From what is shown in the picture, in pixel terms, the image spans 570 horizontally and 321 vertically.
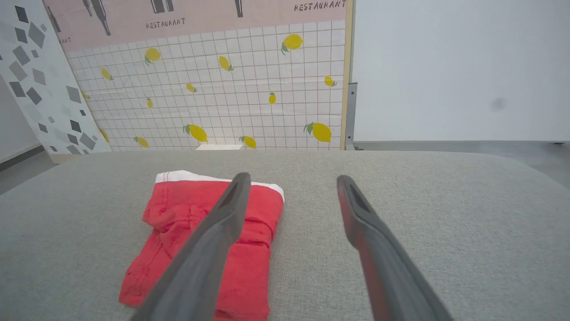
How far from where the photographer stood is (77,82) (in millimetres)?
1054

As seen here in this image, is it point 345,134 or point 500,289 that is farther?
point 345,134

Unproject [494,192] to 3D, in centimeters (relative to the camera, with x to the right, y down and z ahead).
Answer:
(29.4, 4.7, 29.8)

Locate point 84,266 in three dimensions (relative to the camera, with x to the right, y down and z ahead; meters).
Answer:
(-0.231, 0.124, 0.243)

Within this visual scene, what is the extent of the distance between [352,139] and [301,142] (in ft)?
0.803

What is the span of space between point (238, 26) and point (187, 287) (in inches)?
37.06

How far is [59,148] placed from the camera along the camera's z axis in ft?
4.288

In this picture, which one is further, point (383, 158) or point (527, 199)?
point (383, 158)

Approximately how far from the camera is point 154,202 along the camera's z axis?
270 millimetres

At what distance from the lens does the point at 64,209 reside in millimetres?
342

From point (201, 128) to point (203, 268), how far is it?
108.9 centimetres

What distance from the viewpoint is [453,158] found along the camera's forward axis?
0.390 meters

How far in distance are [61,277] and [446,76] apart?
3.995 ft

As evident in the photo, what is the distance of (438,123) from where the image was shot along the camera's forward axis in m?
0.978

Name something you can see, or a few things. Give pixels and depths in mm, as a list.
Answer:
- pink board (200, 18): 825 mm

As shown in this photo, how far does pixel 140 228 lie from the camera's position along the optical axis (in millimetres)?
287

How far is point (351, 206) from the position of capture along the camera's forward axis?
0.086 meters

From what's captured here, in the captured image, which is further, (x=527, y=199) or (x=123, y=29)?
(x=123, y=29)
